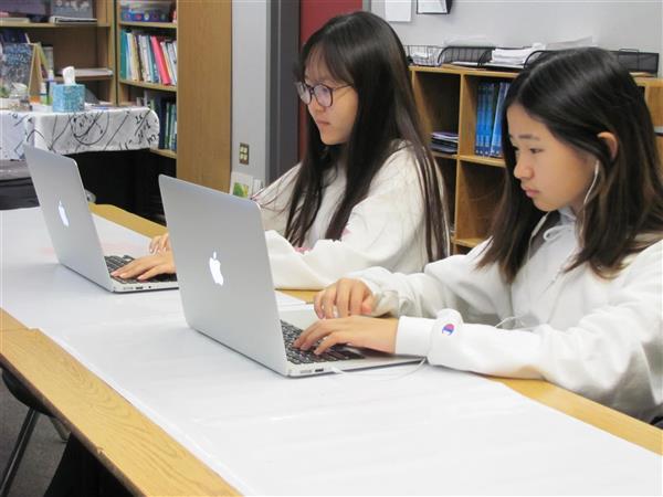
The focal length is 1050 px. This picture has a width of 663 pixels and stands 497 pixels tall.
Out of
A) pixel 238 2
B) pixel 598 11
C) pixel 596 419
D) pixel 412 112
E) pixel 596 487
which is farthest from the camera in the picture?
pixel 238 2

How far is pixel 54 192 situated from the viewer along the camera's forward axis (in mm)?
2074

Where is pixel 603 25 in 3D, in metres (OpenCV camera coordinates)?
(0.90, -0.73, 3.44)

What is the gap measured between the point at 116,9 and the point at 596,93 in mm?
4847

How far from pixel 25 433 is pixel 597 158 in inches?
56.6

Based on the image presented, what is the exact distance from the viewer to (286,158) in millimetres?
5371

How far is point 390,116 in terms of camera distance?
2.25 meters

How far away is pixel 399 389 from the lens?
1.45m

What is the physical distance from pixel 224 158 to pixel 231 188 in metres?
0.17

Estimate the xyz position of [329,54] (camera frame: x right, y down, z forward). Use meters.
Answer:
(0.00, -0.41, 2.20)

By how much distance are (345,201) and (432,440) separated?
3.48ft

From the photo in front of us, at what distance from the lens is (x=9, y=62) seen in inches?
194

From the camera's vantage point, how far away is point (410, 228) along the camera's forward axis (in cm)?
216

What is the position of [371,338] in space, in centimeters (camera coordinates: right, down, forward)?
(6, 13, 156)

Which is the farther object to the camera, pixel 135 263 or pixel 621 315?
pixel 135 263

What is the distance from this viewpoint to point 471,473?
3.81 feet

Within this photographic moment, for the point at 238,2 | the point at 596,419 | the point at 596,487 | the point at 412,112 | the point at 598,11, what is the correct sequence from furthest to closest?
the point at 238,2
the point at 598,11
the point at 412,112
the point at 596,419
the point at 596,487

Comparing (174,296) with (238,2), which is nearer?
(174,296)

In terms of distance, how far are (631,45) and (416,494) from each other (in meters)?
2.57

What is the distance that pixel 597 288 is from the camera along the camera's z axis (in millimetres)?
1634

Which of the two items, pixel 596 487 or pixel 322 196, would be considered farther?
pixel 322 196

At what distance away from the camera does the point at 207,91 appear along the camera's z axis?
563cm

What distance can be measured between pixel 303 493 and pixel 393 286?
75cm
